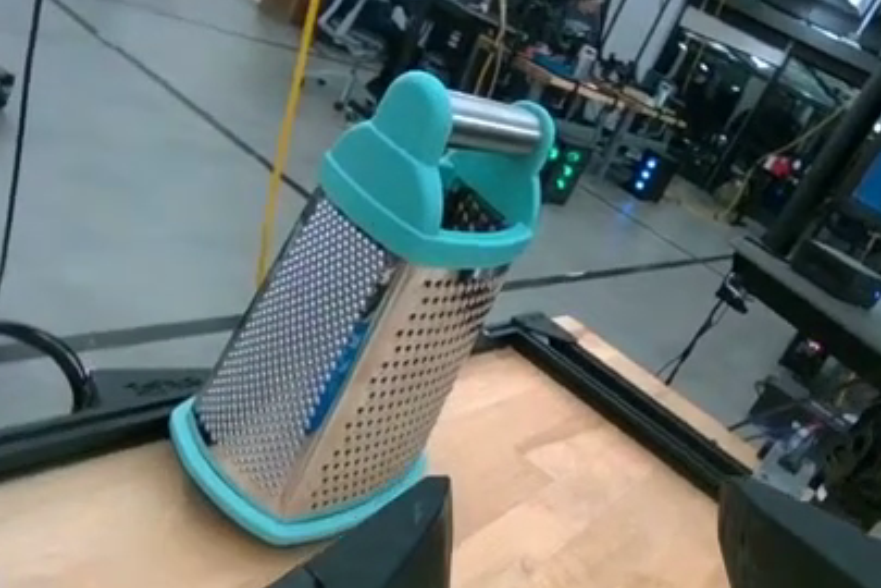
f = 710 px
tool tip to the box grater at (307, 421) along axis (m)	0.230
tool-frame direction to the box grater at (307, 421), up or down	down
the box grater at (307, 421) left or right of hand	left
